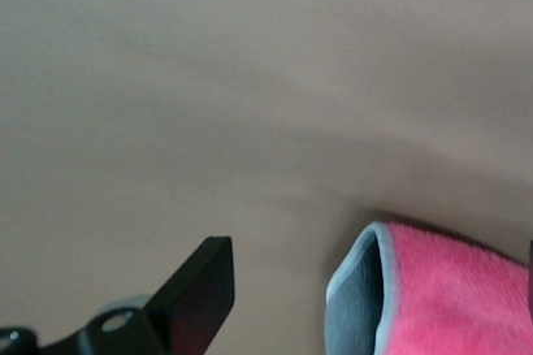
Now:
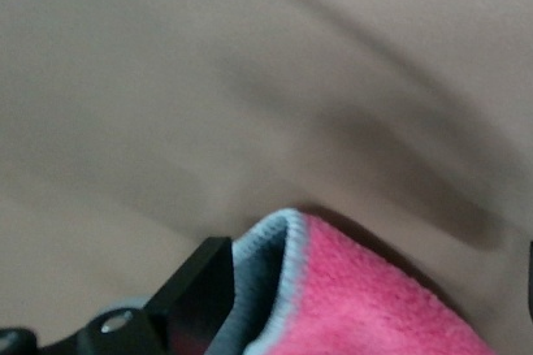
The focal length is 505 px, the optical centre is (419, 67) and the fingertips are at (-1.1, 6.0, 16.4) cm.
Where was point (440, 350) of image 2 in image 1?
[509, 288]
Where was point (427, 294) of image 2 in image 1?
[487, 253]
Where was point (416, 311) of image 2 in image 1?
[483, 266]
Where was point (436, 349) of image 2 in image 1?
[506, 288]
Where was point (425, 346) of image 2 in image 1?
[498, 289]
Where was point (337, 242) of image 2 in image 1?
[413, 234]
